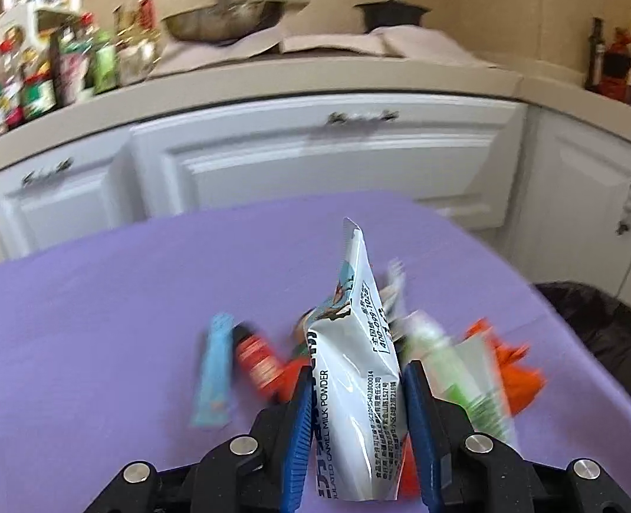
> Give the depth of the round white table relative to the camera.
no round white table in view
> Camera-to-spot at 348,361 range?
approx. 109 mm
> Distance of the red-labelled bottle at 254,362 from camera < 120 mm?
no
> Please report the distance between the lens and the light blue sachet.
approx. 212 mm
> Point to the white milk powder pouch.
355,380
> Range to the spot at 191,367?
approx. 232 mm
